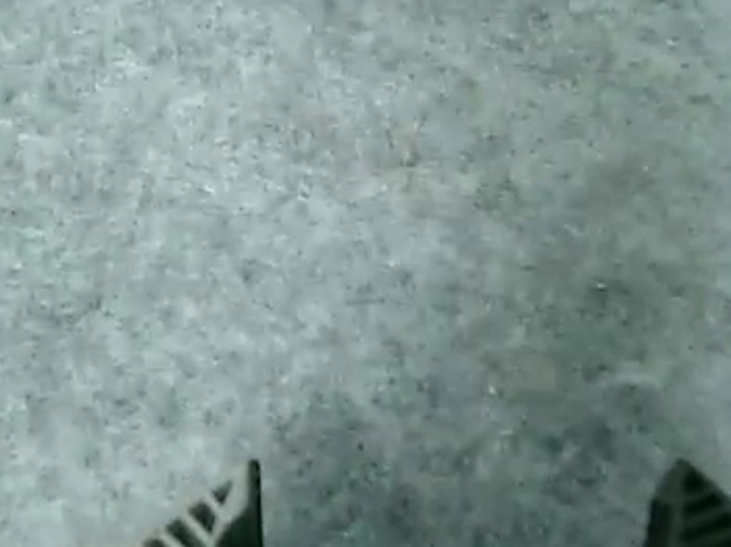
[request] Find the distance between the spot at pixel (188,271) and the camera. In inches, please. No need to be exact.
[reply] 6
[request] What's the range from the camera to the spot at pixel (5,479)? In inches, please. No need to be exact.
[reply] 6
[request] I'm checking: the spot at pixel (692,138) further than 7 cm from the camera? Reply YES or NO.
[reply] YES.
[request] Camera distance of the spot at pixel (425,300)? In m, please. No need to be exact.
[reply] 0.16
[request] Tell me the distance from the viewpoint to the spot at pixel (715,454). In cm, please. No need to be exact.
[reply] 16
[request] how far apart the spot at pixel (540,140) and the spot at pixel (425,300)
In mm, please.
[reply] 37
